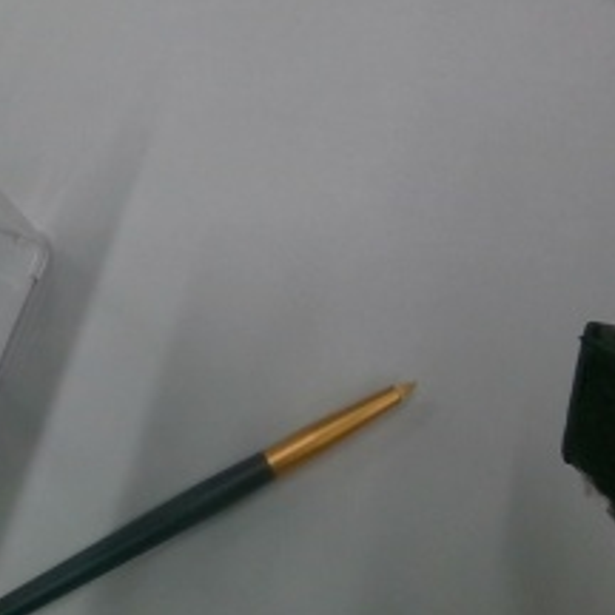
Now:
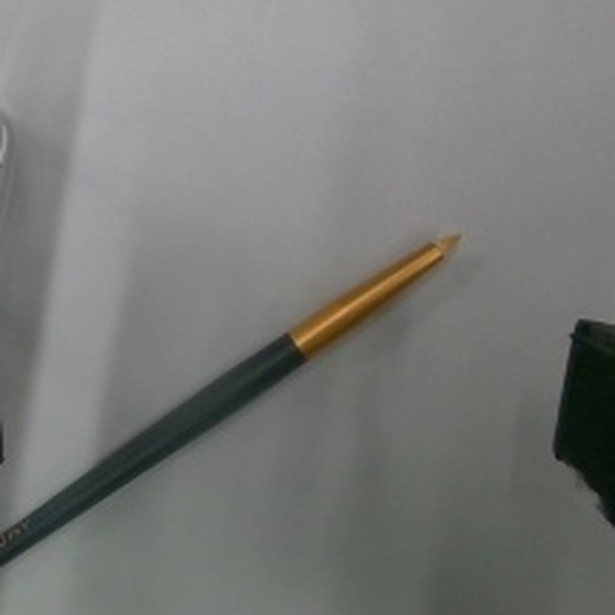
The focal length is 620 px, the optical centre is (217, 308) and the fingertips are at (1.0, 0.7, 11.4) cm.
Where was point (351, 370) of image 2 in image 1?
[319, 489]
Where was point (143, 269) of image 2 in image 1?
[143, 383]
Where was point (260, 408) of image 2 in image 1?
[231, 519]
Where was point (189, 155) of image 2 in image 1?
[195, 290]
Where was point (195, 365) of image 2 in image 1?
[176, 472]
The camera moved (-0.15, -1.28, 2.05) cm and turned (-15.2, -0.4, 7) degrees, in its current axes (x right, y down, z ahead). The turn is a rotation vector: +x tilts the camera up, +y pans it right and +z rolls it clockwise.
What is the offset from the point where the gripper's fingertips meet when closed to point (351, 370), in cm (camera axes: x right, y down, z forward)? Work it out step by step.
Same point in image 1: (319, 489)
Lens distortion: small
Corrected for the turn = (319, 489) rotated by (15.2, 0.4, -7) degrees = (330, 307)
Parallax in y = 307 - 370 = -63 px
Pixels from centre = 307 - 308 = -1 px
Depth = (focal length * move down - pixels from centre * move ahead) / parallax = (620 * (-1.28) - (-1) * 2.05) / (-63) = (-793.6 - (-2.05)) / (-63) = -791.55 / (-63) = 12.6 cm
Right of the camera = (x - centre x) * depth / focal length = (351 - 217) * 12.6 / 620 = 2.7 cm
Down from the camera = (y - centre y) * depth / focal length = (370 - 308) * 12.6 / 620 = 1.3 cm
Offset = (right, down, depth) - fingertips = (2.7, 1.3, 12.6) - (1.0, 0.7, 11.4) = (1.7, 0.6, 1.2) cm
If I closed now, would that point be between the fingertips? maybe
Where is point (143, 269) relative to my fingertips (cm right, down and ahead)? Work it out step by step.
Same point in image 1: (143, 383)
Lens distortion: small
Corrected for the turn = (143, 383) rotated by (15.2, 0.4, -7) degrees = (147, 226)
Parallax in y = 226 - 269 = -43 px
Pixels from centre = 226 - 308 = -82 px
Depth = (focal length * move down - pixels from centre * move ahead) / parallax = (620 * (-1.28) - (-82) * 2.05) / (-43) = (-793.6 - (-168.1)) / (-43) = -625.5 / (-43) = 14.5 cm
Right of the camera = (x - centre x) * depth / focal length = (143 - 217) * 14.5 / 620 = -1.7 cm
Down from the camera = (y - centre y) * depth / focal length = (269 - 308) * 14.5 / 620 = -0.9 cm
Offset = (right, down, depth) - fingertips = (-1.7, -0.9, 14.5) - (1.0, 0.7, 11.4) = (-2.7, -1.6, 3.1) cm
If I closed now, would that point be between the fingertips? no
